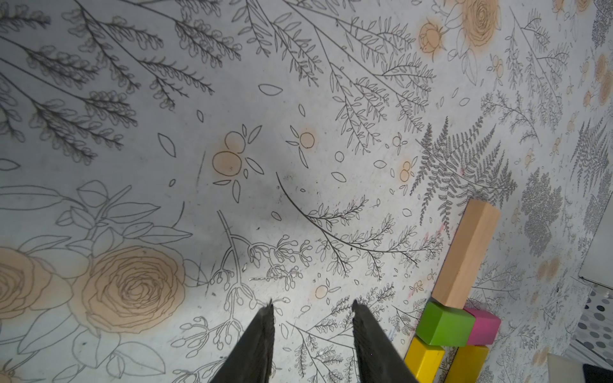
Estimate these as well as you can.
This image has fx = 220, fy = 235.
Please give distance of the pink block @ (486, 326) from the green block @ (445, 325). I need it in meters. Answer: 0.078 meters
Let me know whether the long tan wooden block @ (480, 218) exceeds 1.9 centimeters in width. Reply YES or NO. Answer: YES
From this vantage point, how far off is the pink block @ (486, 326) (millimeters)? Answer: 221 millimeters
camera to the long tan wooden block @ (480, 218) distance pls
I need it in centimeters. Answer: 17.7 centimeters
